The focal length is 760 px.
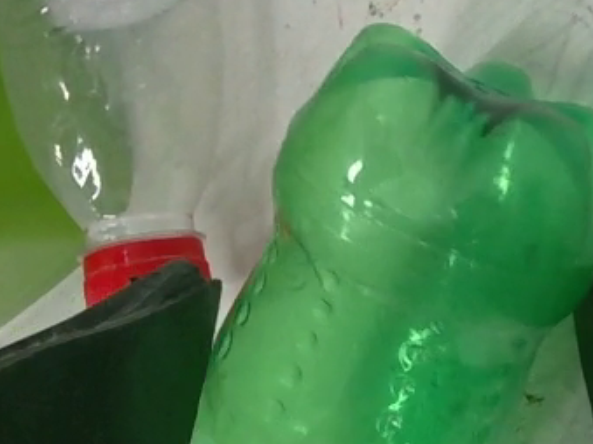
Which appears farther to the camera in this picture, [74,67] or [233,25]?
[233,25]

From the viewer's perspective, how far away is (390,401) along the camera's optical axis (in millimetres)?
114

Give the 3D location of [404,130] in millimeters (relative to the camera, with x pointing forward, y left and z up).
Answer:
(106, -16, 13)

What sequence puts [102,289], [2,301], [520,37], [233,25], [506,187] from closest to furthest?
[506,187], [520,37], [102,289], [233,25], [2,301]

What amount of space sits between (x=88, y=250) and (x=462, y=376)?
0.409 feet

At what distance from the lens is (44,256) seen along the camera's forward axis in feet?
0.932

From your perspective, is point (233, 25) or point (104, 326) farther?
point (233, 25)

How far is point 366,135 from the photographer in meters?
0.108

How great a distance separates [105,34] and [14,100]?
0.031 meters

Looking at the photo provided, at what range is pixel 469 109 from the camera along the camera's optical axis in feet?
0.348

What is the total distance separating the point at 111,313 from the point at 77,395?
24 mm

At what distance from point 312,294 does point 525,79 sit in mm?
73

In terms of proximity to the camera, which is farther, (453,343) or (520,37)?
(520,37)

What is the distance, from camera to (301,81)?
0.211 metres

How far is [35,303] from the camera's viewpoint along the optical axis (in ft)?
1.099

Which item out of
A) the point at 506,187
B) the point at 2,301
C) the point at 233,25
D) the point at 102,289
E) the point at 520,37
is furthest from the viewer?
the point at 2,301

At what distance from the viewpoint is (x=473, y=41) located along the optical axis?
0.549ft

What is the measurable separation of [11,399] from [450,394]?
0.060 m

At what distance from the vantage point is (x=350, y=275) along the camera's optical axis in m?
0.112

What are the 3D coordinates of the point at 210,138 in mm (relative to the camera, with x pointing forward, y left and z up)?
(220, 23, 24)

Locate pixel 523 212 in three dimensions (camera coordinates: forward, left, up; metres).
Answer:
(0.103, -0.032, 0.001)

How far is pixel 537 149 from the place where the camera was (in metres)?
0.103
